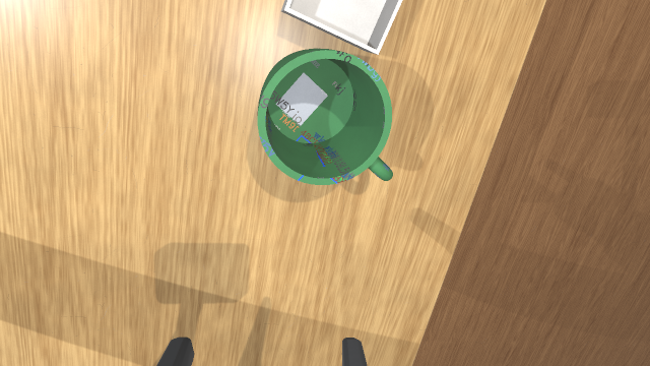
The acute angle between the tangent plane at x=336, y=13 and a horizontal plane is 0 deg.
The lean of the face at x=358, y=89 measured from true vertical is 5 deg.
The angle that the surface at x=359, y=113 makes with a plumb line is 5 deg.
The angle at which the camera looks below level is 65 deg.
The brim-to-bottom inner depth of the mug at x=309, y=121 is 2.7 in.
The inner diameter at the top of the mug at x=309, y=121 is 3.0 in.
